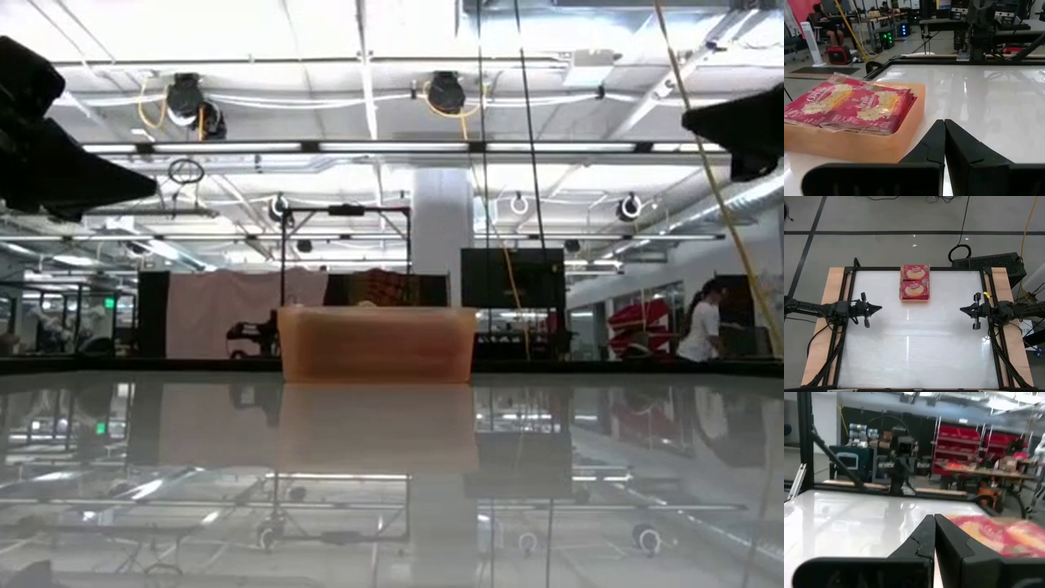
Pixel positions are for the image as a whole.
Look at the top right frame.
Check whether the surface at <961, 125> lies at a greater depth than the surface at <927, 106>. Answer yes or no.
Answer: No
Where along the depth axis is the orange tray at pixel <851, 143>, counting from the camera (m)? No need to be exact.
Answer: 0.27m
Kindly provide the distance between the surface at <854, 81> and the orange tray at pixel <851, 143>. [m] No need to be exact.
Answer: 0.19m
What is the Euclidean distance between the surface at <961, 125> and the surface at <787, 98> (m)? No need to be exact.
Answer: 3.12m
how far is the surface at <963, 77> from the surface at <927, 106> in real life
[m] No need to be exact.
Answer: 0.21m
The surface at <924, 80> and the surface at <825, 57>: distance (m)? No need to be exact.
Answer: 4.64m
Depth ordering question: the surface at <787, 98> in front of the surface at <924, 80> relative to the camera? Answer yes or no.
Answer: No
